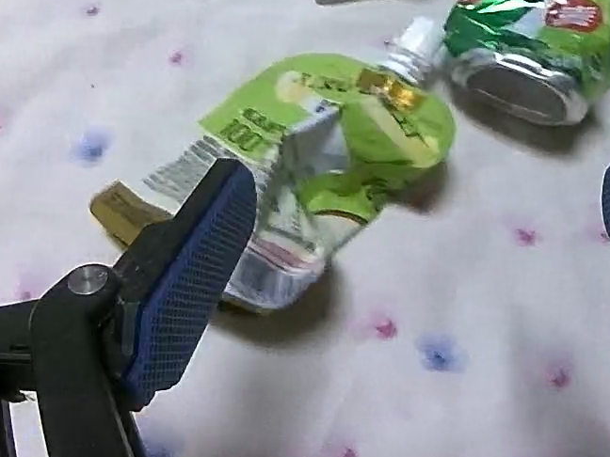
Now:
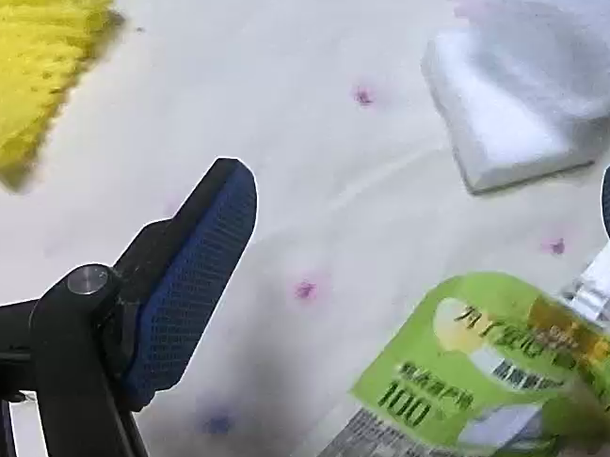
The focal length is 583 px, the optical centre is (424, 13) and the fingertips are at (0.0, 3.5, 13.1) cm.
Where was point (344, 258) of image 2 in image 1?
[208, 37]
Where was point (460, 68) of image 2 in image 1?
out of view
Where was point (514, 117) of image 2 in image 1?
out of view
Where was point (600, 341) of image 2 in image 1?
[407, 90]
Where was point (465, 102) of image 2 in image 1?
out of view
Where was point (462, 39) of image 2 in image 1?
out of view
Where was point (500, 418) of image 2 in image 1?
[316, 141]
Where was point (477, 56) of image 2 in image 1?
out of view
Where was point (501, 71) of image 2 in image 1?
out of view
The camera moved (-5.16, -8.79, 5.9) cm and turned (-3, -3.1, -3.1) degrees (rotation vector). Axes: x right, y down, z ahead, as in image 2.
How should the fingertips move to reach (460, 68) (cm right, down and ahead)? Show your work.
Same point in image 1: out of view, so can't triangulate
Depth by eye: about 21.9 cm
Right of the camera = (x - centre x) * depth / focal length = (460 - 424) * 21.9 / 583 = 1.4 cm
Down from the camera = (y - centre y) * depth / focal length = (68 - 13) * 21.9 / 583 = 2.1 cm
From the fingertips = (right, down, depth) - fingertips = (1.4, 2.1, 21.9) - (0.0, 3.5, 13.1) = (1.4, -1.4, 8.8) cm
Between the fingers? no
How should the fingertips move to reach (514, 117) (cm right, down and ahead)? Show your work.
Same point in image 1: out of view, so can't triangulate
Depth by eye: about 20.9 cm
Right of the camera = (x - centre x) * depth / focal length = (514 - 424) * 20.9 / 583 = 3.2 cm
Down from the camera = (y - centre y) * depth / focal length = (117 - 13) * 20.9 / 583 = 3.7 cm
From the fingertips = (right, down, depth) - fingertips = (3.2, 3.7, 20.9) - (0.0, 3.5, 13.1) = (3.2, 0.2, 7.8) cm
Between the fingers? no
